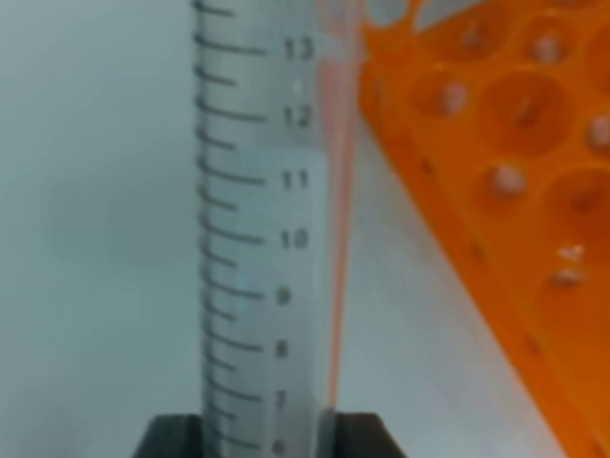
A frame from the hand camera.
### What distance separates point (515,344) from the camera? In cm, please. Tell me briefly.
About 29.8 cm.

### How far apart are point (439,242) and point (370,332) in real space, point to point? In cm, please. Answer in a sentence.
It's about 3.9 cm.

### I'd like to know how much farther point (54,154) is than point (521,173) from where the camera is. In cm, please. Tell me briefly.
Looks like 7.0 cm.

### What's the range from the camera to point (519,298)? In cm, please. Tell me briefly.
27.2 cm from the camera.

